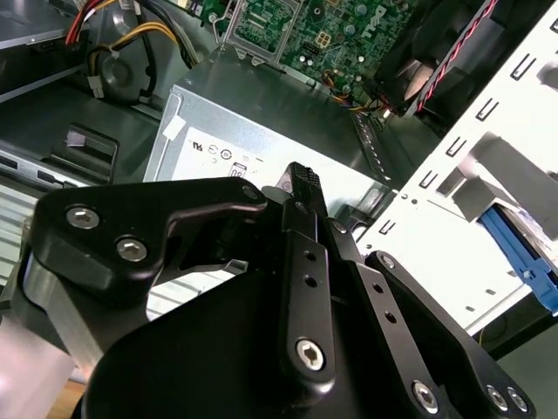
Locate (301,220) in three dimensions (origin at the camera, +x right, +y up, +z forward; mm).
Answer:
(8, -4, 116)

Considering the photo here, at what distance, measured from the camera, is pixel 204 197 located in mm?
101

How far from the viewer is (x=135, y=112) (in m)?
0.341

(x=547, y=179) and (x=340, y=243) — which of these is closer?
(x=340, y=243)

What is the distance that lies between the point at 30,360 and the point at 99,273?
15.61 inches

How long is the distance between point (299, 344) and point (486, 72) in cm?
16.6

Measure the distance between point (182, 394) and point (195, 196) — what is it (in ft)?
0.183

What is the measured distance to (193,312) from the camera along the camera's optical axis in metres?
0.072

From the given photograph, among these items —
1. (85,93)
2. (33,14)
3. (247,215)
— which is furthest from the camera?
(85,93)

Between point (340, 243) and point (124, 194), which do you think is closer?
point (124, 194)

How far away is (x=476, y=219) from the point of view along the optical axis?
355 millimetres

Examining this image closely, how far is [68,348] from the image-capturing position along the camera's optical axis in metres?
0.070

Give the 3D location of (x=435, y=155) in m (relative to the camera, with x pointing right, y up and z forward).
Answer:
(0.083, 0.027, 0.181)

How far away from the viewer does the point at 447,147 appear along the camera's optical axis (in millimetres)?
178

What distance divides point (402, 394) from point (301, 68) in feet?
0.942

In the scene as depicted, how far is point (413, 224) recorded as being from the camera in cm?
41.7

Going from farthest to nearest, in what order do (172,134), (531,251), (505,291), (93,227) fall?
(505,291) → (531,251) → (172,134) → (93,227)

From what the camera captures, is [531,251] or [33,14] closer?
[33,14]

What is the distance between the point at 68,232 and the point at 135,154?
235 mm

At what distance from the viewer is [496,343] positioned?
178.2 centimetres

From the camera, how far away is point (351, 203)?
217mm

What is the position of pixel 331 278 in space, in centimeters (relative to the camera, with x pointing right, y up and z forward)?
(1.6, -2.2, 10.5)

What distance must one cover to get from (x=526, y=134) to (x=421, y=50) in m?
0.217
